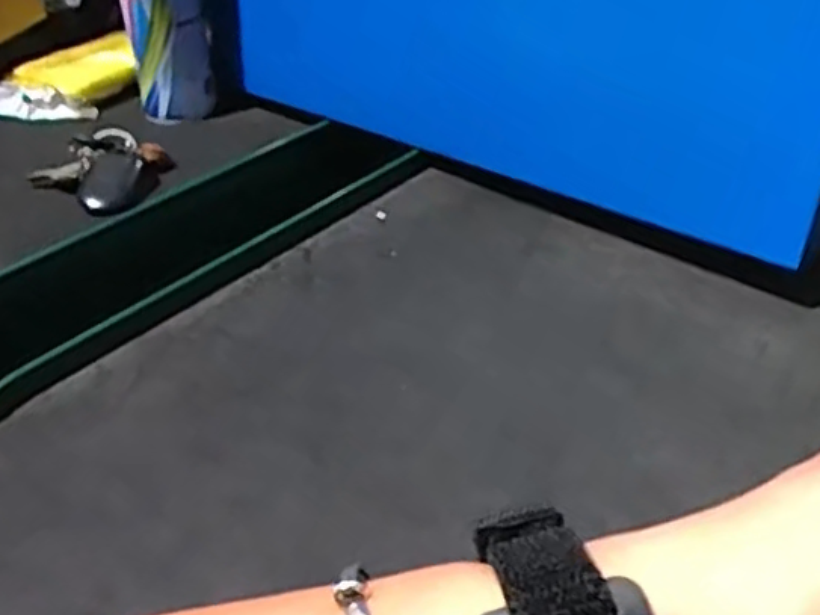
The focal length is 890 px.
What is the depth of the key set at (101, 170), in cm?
55.0
